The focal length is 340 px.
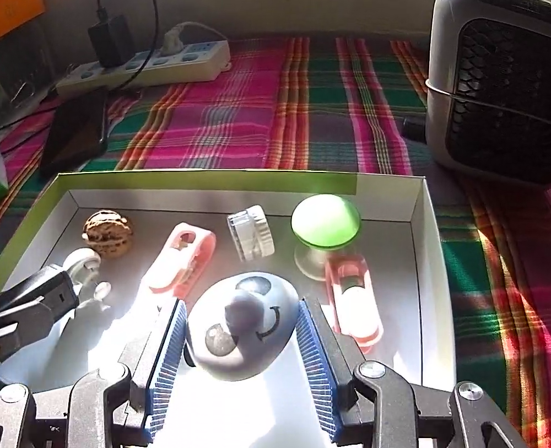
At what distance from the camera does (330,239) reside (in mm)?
153

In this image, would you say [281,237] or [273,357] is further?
[281,237]

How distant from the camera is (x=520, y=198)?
0.20 meters

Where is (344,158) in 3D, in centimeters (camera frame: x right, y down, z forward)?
(5.0, -4.7, 24.0)

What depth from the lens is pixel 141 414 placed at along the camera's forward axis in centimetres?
6.6

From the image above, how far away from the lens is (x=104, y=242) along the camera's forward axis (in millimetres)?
179

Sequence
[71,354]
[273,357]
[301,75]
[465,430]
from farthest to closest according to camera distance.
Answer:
[301,75], [71,354], [273,357], [465,430]

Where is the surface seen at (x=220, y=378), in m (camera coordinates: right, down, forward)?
(-0.017, 0.051, 0.103)

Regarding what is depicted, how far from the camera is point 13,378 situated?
13.8 cm

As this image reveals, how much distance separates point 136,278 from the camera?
18.4cm

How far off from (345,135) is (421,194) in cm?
10.9

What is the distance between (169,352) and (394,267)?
0.13 m

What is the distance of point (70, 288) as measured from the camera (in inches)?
6.03

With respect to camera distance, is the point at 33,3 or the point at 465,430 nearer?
the point at 465,430

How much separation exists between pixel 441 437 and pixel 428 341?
0.07 metres

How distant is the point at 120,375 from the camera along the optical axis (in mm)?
72

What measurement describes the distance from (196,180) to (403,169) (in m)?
0.14

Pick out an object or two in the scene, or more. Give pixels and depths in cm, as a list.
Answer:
- open box (433,237): 14.7 cm
